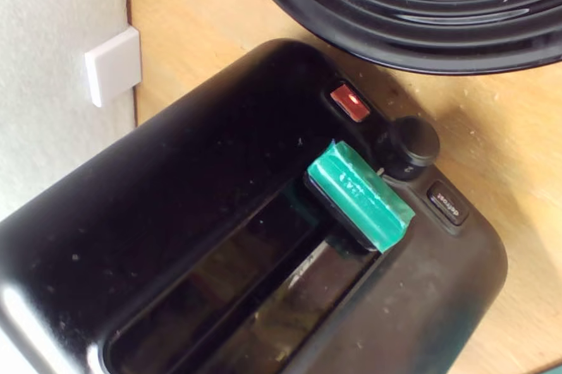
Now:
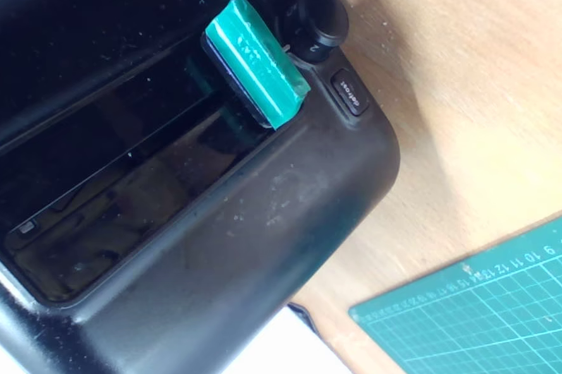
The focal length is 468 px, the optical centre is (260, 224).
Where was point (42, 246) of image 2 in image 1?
out of view
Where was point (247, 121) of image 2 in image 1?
[352, 246]
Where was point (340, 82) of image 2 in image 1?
[436, 195]
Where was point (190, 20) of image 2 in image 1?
[292, 162]
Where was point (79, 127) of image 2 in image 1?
[208, 277]
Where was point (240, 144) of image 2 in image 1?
[349, 269]
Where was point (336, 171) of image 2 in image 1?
[445, 283]
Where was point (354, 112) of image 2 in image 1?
[454, 222]
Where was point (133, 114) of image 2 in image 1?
[251, 257]
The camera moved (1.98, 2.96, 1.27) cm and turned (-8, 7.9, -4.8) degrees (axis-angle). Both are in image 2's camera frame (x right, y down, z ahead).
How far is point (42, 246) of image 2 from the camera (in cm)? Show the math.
Same point in image 1: out of view, so can't triangulate
Depth ≈ 17.3 cm
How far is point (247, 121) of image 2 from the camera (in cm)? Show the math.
Same point in image 1: (352, 246)
Lens distortion: small
Corrected for the turn = (352, 246) rotated by (8, -7.9, 4.8) degrees = (287, 186)
Shift in y = 186 − 121 = 65 px
Pixels from centre = 186 − 224 = -38 px
Depth = (focal length × move down − pixels from centre × move ahead) ÷ shift = (468 × 2.96 − (-38) × 1.27) ÷ 65 = (1385.28 − (-48.26)) ÷ 65 = 1433.54 ÷ 65 = 22.1 cm
